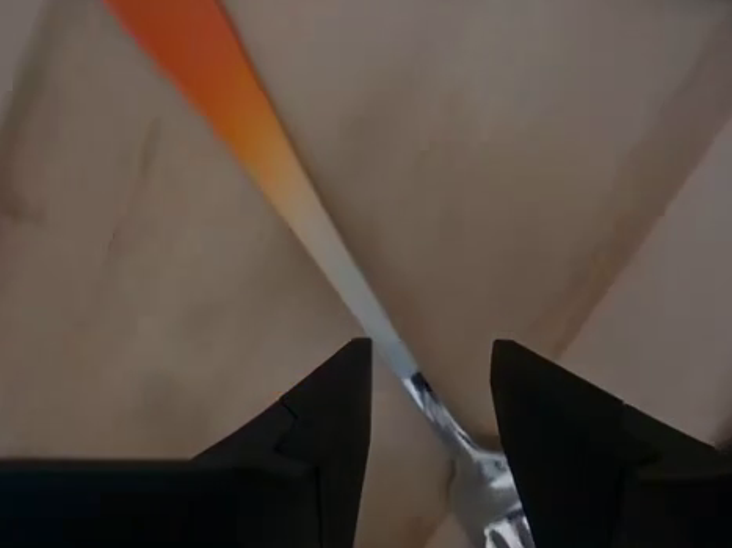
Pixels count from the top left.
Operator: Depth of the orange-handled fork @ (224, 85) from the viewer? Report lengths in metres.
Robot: 0.110m or so.
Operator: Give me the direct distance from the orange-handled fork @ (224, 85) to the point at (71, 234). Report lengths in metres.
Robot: ~0.051m
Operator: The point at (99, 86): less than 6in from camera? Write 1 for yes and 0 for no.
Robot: 1
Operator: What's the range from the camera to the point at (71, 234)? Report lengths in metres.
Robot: Around 0.121m.
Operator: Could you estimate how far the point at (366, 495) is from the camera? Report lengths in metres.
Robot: Around 0.134m.
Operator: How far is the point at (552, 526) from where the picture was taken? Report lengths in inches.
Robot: Looks like 2.9in.
